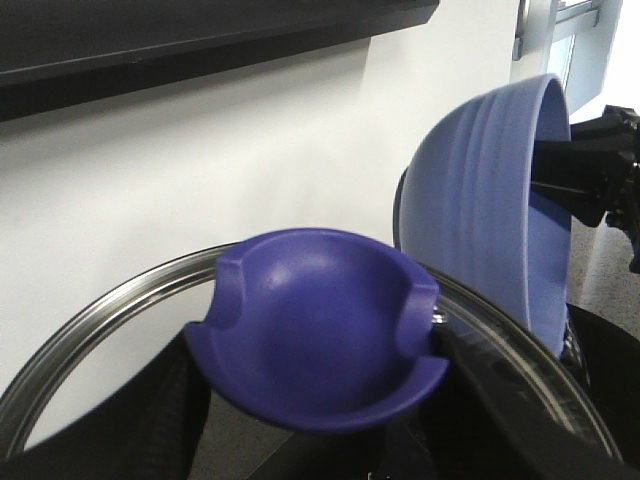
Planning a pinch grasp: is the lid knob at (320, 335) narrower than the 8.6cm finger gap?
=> Yes
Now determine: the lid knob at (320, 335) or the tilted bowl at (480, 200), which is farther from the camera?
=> From the camera's viewpoint, the farther of the lid knob at (320, 335) and the tilted bowl at (480, 200) is the tilted bowl.
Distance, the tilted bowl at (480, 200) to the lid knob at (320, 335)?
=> Straight-line distance, the tilted bowl at (480, 200) to the lid knob at (320, 335): 12.6cm.
